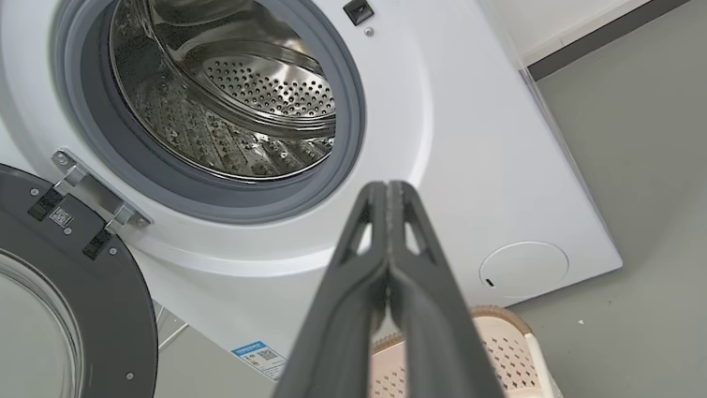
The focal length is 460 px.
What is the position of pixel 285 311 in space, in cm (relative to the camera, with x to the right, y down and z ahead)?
(-10.2, 16.7, 70.7)

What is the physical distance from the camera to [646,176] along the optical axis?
0.69 metres

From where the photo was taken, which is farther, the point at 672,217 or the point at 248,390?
the point at 248,390

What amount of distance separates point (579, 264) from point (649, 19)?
0.66 meters

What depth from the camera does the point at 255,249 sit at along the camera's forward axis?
0.65 m

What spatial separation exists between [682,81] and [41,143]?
0.99 meters

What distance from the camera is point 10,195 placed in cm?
52.4

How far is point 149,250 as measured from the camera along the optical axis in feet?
2.16

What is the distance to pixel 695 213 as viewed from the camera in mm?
601

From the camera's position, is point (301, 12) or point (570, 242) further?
point (570, 242)

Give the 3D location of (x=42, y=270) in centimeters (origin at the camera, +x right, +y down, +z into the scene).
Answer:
(-34.4, 7.8, 52.9)

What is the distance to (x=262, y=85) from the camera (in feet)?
2.96

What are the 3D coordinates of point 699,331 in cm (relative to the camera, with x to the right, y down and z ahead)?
(39.4, 15.3, 50.7)

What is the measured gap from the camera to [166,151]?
2.097 feet

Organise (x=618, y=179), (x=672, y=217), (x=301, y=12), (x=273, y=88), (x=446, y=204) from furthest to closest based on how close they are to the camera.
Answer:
(x=273, y=88), (x=618, y=179), (x=672, y=217), (x=446, y=204), (x=301, y=12)

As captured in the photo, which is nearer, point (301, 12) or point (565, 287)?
point (301, 12)

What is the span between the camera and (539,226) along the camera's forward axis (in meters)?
0.55

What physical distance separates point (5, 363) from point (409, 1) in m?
0.54

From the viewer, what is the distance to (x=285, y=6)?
427mm

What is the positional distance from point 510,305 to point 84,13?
64.8 cm

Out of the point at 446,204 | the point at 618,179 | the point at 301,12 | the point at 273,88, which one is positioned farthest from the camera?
the point at 273,88

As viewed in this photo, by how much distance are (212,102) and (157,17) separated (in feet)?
0.59

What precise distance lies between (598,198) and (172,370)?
3.446 ft
